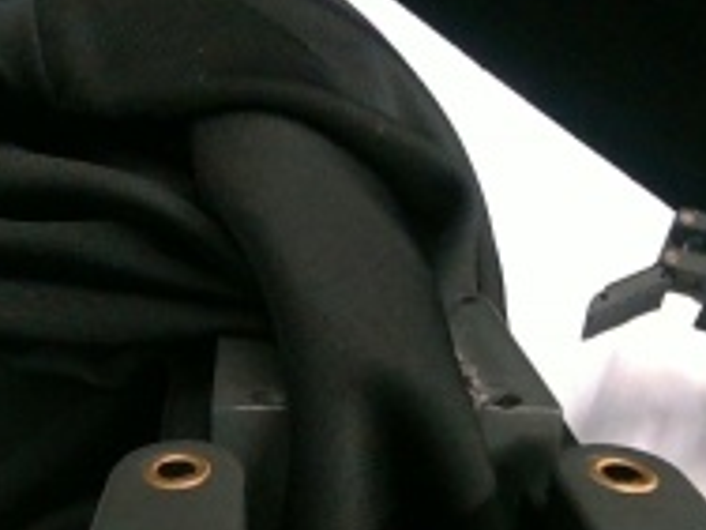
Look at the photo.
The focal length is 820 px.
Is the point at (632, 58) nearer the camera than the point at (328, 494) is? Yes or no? No.
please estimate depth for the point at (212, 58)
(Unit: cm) I'd say 10.2 cm.
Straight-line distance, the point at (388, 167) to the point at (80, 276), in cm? That's roughly 4.1 cm.
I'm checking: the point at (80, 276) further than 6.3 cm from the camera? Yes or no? Yes.
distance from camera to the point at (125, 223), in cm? About 10.1 cm from the camera.
